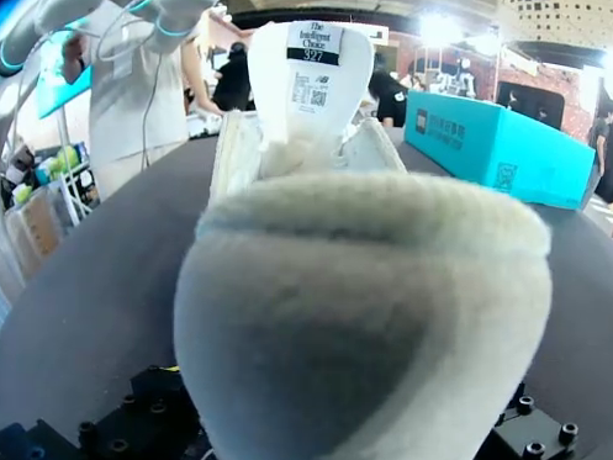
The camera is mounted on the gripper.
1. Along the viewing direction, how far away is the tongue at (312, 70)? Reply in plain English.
0.13 meters.
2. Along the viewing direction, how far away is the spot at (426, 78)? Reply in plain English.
4.05 meters.
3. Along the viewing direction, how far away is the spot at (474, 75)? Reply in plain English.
3.14 meters.
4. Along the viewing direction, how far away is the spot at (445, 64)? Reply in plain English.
3.45 meters.
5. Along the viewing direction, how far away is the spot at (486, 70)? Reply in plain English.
3.22 meters.
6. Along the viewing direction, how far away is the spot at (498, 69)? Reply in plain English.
3.38 meters.
